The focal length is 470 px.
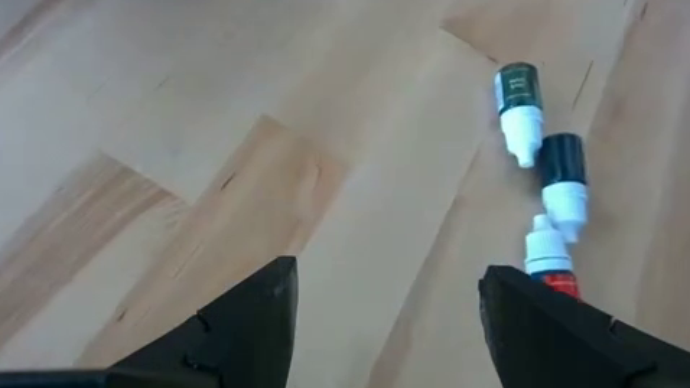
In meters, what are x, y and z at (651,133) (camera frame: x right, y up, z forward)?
(0.167, 0.033, 0.251)

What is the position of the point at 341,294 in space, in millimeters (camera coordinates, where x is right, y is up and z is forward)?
(-1, -40, 185)

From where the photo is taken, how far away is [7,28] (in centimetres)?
19.5

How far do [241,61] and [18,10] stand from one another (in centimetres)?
9.5

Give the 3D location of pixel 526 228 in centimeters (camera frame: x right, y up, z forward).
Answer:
(8.3, -1.6, 21.3)

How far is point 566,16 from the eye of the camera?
10.62 inches

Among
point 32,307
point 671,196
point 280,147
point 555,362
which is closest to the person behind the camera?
point 555,362

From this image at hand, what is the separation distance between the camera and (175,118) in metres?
0.197

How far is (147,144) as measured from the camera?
19.1cm

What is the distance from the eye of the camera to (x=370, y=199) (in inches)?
7.96

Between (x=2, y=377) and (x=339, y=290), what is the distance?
15.4 centimetres

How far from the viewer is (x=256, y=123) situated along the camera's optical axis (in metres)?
0.204

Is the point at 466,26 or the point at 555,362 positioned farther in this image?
the point at 466,26

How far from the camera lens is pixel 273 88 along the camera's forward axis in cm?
21.2

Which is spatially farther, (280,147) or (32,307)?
(280,147)

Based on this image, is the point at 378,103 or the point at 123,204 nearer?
the point at 123,204

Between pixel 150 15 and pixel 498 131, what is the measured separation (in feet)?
0.565

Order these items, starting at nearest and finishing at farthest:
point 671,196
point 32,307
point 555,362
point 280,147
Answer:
point 555,362 < point 32,307 < point 280,147 < point 671,196

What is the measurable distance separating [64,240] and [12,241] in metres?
0.017

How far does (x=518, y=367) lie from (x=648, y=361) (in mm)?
29

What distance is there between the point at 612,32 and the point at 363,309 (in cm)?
22.6

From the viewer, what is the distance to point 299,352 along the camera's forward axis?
174 millimetres

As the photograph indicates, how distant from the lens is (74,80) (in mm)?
194
